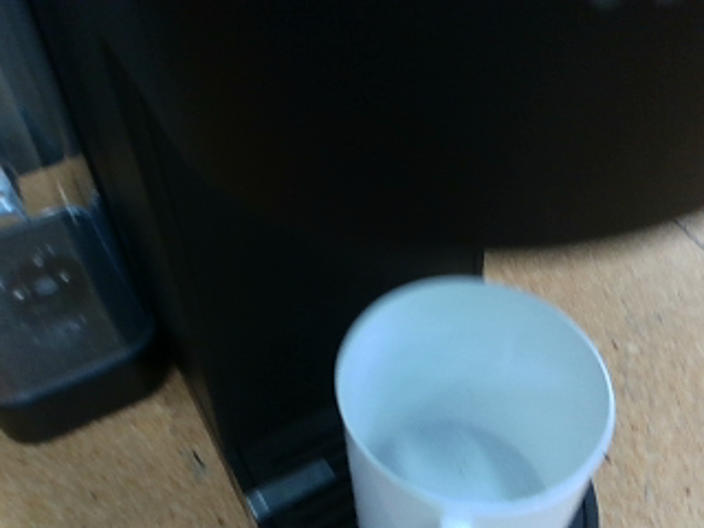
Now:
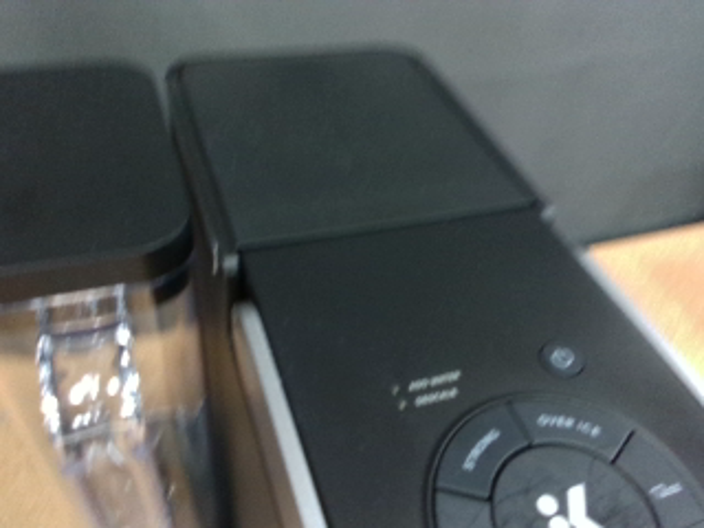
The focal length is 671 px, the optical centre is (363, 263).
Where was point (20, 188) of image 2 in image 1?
out of view
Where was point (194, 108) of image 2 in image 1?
out of view
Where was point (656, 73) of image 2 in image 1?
out of view
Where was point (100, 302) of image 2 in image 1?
out of view
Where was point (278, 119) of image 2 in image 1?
out of view
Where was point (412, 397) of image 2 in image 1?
out of view
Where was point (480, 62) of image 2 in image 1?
out of view
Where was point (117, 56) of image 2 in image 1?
out of view
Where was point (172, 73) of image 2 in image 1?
out of view
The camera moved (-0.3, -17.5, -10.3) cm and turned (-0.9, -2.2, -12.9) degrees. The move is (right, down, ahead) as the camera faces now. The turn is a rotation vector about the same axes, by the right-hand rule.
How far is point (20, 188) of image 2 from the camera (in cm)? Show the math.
Match in image 1: out of view, so can't triangulate
Depth by eye ≈ 21.9 cm
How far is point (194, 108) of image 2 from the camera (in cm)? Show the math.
Match in image 1: out of view, so can't triangulate
Depth by eye ≈ 26.5 cm
